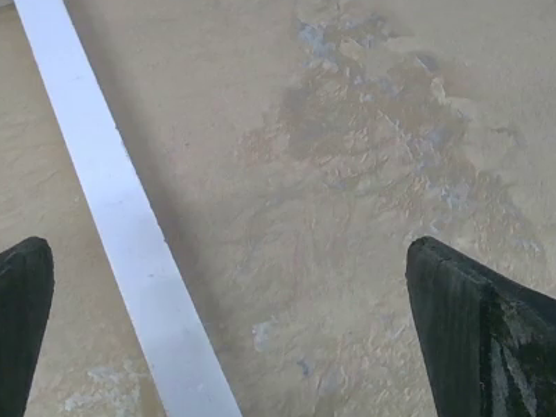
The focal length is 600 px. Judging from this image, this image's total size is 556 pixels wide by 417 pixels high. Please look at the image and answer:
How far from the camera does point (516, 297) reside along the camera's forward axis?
0.344ft

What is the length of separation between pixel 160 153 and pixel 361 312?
100 mm

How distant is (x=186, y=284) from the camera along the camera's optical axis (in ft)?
0.704

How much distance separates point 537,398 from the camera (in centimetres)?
9.0

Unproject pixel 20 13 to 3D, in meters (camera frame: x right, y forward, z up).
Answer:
(-0.112, 0.250, 0.085)

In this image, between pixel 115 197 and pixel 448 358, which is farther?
pixel 115 197

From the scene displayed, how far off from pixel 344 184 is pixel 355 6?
3.89 inches

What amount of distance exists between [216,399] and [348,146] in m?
0.113

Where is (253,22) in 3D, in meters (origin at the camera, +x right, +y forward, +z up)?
(-0.012, 0.276, 0.086)

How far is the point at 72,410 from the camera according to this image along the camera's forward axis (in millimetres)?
193

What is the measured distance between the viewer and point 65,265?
0.708 feet

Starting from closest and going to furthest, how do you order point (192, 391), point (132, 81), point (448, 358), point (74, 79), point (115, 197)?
point (448, 358) → point (192, 391) → point (115, 197) → point (74, 79) → point (132, 81)

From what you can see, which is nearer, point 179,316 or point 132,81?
point 179,316

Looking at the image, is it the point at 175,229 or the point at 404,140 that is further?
the point at 404,140

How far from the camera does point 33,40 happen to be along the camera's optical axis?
0.797 feet

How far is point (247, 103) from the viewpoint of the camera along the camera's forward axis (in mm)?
254

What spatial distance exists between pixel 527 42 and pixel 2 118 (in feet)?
0.775

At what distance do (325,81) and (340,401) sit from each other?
0.133 meters

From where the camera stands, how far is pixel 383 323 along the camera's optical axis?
0.213m

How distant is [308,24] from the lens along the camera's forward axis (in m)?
0.278

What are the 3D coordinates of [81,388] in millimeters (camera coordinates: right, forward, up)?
(-65, 197, -60)

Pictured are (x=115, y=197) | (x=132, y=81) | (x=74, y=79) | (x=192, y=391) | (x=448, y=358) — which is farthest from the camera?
(x=132, y=81)

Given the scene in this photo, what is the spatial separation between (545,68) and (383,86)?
0.075m
